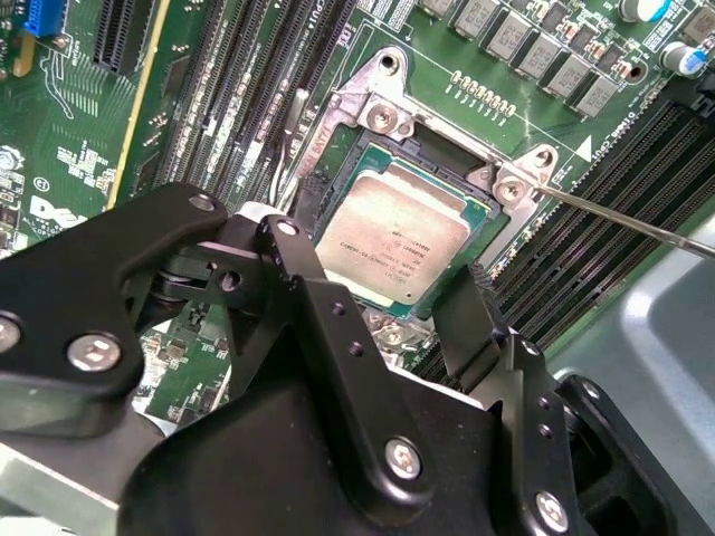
How far from the camera would you say the thin metal rod seen at <626, 219> is?
10.6cm

I need to know which is nearer the camera, the spot at pixel <143, 229> or the spot at pixel <425, 168>.
the spot at pixel <143, 229>

Which object, the spot at pixel <610, 155> or the spot at pixel <216, 261>, has more distance to the camera?
the spot at pixel <610, 155>

depth of the spot at pixel <92, 95>
13.0cm

Give me the range from the camera to the spot at pixel <181, 216>.
9.8cm

At what distance from the camera does the spot at pixel <518, 467> appear?
7.5cm

What's the length of the vector from the thin metal rod seen at <626, 219> to the spot at pixel <143, 229>?
10.9cm

